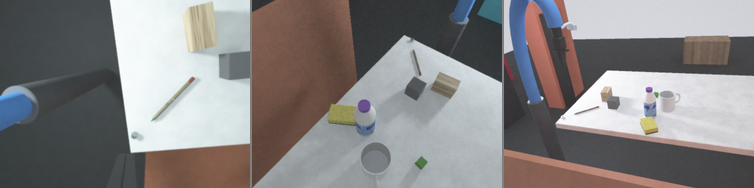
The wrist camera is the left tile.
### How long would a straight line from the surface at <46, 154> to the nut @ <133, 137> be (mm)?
Roughly 1210 mm.

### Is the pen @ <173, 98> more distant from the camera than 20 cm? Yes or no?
Yes.

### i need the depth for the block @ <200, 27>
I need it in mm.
About 296 mm.

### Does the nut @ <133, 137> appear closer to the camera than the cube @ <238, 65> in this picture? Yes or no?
No.

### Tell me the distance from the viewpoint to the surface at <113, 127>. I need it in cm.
Estimated at 126.9 cm.

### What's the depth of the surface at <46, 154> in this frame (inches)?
Around 54.6 in.

